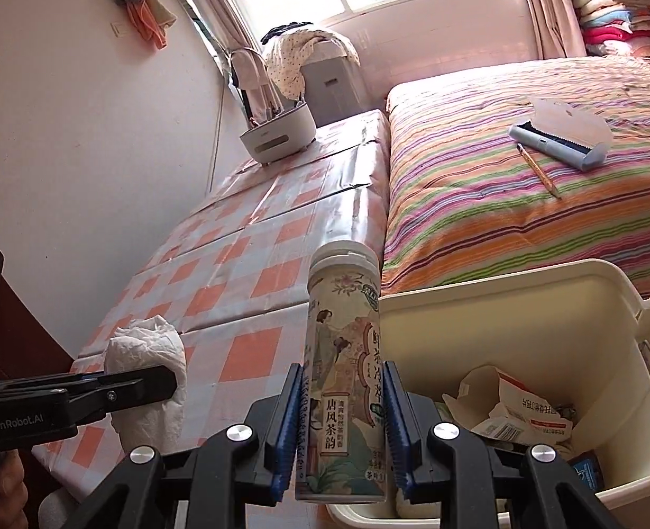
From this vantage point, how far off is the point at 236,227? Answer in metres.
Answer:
about 0.576 metres
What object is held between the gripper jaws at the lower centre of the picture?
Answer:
A decorated tea bottle
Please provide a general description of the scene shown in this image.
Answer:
Black gripper jaws hold a decorated bottle in a room, while another gripper at the left holds a crumpled white wad. A surface with a red-and-white checked covering lies beside a bed with a colourful striped cover. A cream-coloured bin containing discarded items stands at the lower right.
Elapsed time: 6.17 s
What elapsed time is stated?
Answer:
6.17 s
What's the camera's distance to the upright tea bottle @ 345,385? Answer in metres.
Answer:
about 0.097 metres
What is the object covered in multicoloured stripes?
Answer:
A bed
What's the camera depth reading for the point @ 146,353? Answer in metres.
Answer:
about 0.148 metres
